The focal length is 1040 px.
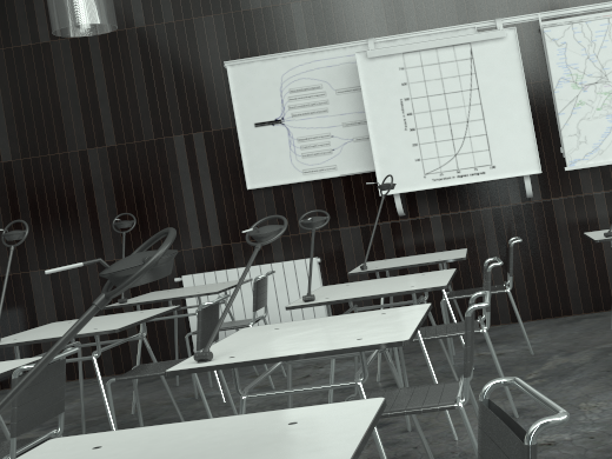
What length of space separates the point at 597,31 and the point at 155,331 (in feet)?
13.2

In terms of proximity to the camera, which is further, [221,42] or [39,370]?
[221,42]

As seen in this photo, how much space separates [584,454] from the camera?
12.7 ft

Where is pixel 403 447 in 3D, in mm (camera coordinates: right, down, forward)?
(413, 922, 4453)

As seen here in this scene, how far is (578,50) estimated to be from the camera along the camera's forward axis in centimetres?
739

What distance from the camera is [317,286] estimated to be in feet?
25.9

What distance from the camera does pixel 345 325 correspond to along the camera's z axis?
346cm

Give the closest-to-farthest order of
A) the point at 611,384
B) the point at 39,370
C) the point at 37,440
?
the point at 39,370, the point at 37,440, the point at 611,384

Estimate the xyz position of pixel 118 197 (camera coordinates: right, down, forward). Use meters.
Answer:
(-1.44, -0.26, 8.23)

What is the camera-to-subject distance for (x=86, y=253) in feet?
27.2

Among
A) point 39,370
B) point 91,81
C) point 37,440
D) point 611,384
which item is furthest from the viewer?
point 91,81

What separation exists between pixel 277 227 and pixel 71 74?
529cm

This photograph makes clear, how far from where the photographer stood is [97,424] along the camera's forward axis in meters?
6.25

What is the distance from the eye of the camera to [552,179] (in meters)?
7.60

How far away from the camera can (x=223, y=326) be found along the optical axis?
6.64m

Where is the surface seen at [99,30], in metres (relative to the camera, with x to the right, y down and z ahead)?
(-1.21, -1.18, 6.24)

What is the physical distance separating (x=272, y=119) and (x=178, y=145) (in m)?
0.77

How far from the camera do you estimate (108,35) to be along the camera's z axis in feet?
26.9

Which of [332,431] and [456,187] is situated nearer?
[332,431]

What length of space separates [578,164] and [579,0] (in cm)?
122

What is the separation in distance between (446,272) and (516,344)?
73.5 inches

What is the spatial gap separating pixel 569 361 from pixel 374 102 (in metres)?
2.65

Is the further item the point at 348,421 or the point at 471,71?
the point at 471,71
